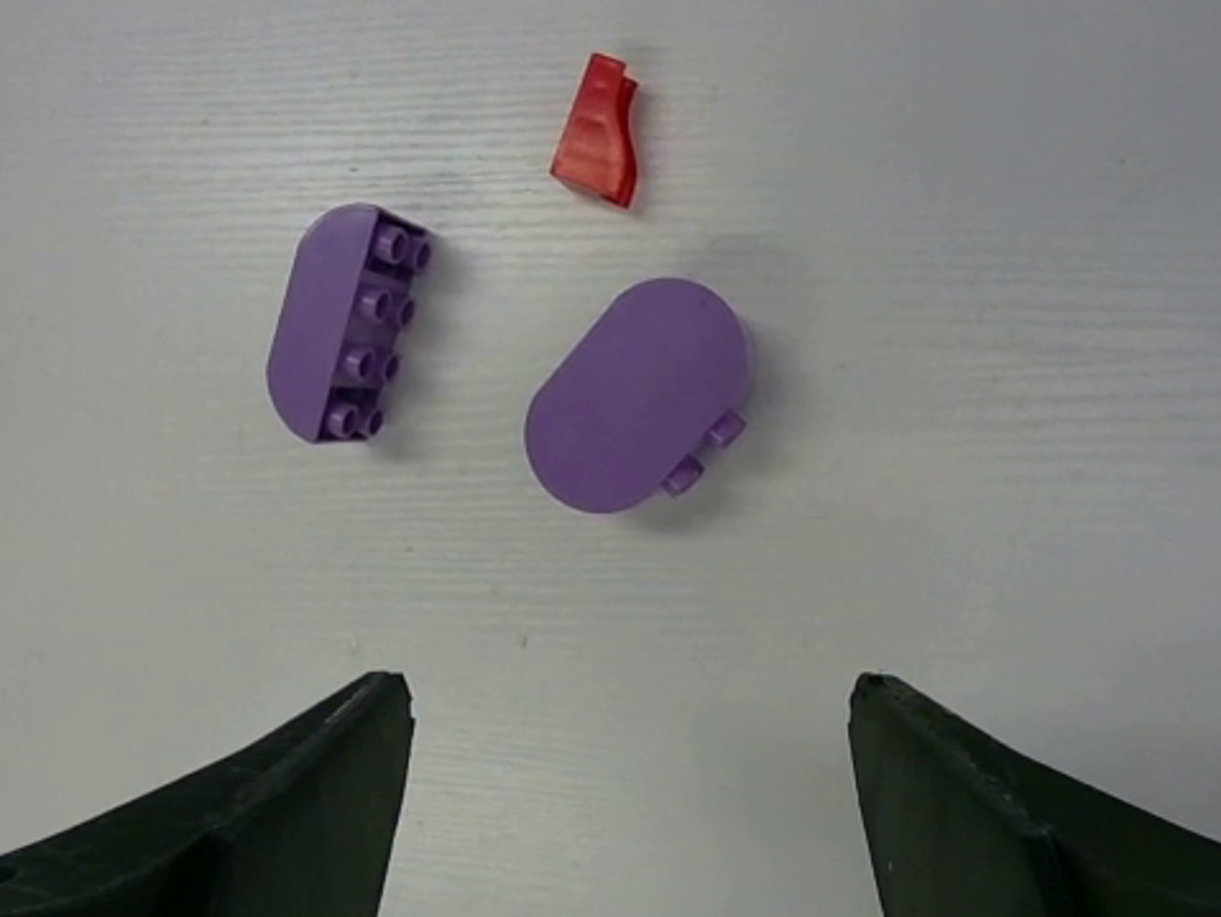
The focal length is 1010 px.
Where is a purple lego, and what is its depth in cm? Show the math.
Pixel: (358, 259)
Edges: (309, 441), (377, 208)
Size in pixels = √((377 − 309)² + (441 − 208)²) = 243 px
True size ≈ 6.2 cm
Depth = focal length × true size ÷ size in pixels = 1010 × 6.2 ÷ 243 = 25.8 cm
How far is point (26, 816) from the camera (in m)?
0.335
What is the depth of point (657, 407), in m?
0.245
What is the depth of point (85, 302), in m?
0.306
